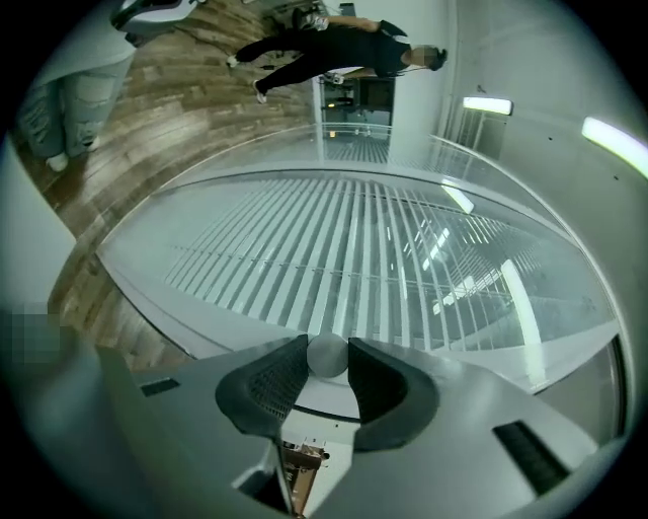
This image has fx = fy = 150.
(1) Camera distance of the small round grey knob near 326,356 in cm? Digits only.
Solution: 10.0
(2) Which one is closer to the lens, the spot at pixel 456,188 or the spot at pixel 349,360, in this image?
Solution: spot at pixel 349,360
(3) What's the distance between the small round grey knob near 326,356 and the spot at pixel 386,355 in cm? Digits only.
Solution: 4.7
